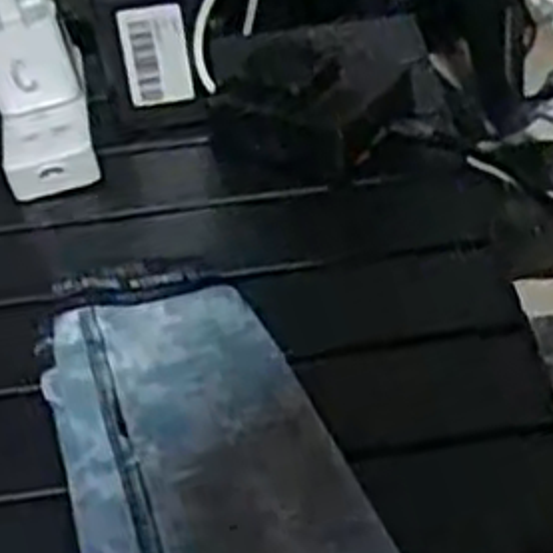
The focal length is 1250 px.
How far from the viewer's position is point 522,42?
5.169 ft

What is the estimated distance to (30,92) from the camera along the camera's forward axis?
613 mm

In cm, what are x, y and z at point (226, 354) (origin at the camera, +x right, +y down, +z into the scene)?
(-1.9, 3.0, 47.2)

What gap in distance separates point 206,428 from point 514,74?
3.979ft

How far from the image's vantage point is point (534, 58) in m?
1.574

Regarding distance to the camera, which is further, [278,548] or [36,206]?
[36,206]

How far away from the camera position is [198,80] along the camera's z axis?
2.020 ft

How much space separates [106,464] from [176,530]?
0.038m

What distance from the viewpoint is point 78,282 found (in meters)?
0.472

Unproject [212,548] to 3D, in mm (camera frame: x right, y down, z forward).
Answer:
(-21, 89, 405)

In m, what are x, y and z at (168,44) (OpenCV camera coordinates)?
(-0.052, -0.111, 0.608)

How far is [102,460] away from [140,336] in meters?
0.059

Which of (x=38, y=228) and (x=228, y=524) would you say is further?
(x=38, y=228)

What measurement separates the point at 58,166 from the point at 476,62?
1028 mm

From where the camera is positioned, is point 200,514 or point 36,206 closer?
point 200,514

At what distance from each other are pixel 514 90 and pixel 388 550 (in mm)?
1269

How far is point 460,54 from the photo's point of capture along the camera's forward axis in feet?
4.949

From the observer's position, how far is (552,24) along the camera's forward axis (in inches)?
62.48

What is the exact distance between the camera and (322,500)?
413mm

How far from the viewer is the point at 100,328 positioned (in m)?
0.467

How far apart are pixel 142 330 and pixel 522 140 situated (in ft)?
3.137
